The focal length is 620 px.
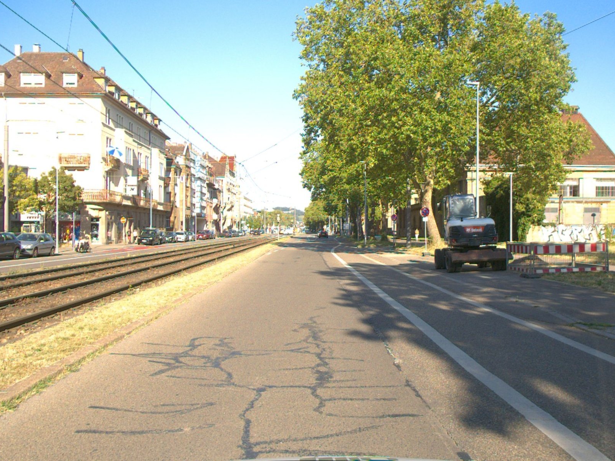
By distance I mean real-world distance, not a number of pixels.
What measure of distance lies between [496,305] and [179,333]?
7.78 metres

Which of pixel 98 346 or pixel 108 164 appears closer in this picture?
pixel 98 346

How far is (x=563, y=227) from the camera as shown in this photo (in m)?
53.3

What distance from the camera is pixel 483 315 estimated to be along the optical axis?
1182cm

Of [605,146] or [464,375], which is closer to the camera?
[464,375]

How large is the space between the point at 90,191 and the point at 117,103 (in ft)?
35.7

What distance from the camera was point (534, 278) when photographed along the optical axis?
19.3 m

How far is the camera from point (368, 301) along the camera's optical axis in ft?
44.9

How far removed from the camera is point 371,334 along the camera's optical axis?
30.6 ft

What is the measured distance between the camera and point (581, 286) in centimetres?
1670

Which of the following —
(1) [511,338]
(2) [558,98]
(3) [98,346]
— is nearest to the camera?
(3) [98,346]

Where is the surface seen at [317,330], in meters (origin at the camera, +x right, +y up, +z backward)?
(0.15, -1.49, -9.66)

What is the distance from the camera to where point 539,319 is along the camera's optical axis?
464 inches

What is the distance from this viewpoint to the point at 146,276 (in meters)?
21.3

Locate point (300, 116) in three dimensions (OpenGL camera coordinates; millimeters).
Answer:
(-505, 7464, -42810)

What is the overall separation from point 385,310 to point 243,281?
7144 mm

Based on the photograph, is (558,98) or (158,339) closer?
(158,339)

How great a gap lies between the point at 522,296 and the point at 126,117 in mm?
69857

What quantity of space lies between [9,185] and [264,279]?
40.6m

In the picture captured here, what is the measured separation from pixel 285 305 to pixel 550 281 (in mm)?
9470

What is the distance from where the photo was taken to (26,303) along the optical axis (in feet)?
44.0

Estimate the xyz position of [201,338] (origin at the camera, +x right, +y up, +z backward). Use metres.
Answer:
(-1.48, -1.45, -8.74)

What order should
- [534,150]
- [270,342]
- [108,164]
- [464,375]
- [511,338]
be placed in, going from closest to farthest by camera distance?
[464,375] → [270,342] → [511,338] → [534,150] → [108,164]
